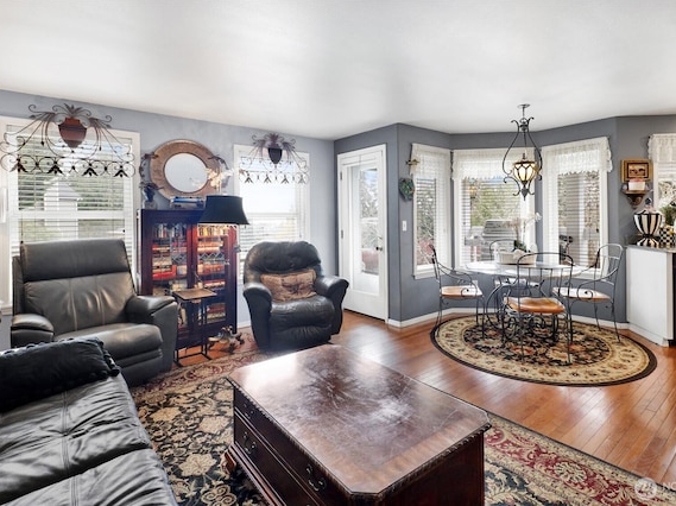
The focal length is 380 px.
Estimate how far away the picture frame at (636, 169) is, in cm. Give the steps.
Edges: (621, 170), (651, 170)
Actual span ~ 33.0 cm
Span in the image = 651 - 621 = 30 px
Distance from the camera = focal length * actual span / span in the image = 380 * 33.0 / 30 = 418.0 cm
